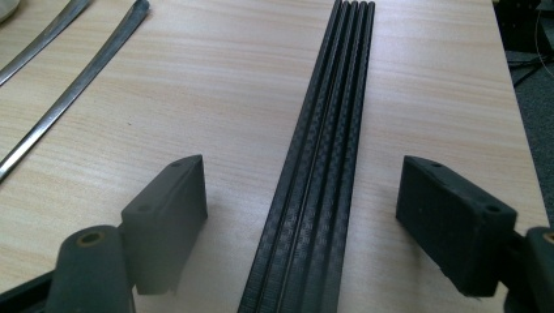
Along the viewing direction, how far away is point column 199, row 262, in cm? Roughly 9.9 cm.
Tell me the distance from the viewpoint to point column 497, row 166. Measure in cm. Roughly 11.7 cm.
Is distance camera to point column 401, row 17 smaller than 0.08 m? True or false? False.
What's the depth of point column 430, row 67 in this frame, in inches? Roughly 5.7 in.
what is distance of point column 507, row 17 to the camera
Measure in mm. Roughly 1089 mm.
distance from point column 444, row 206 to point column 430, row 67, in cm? Roughly 10.2 cm.
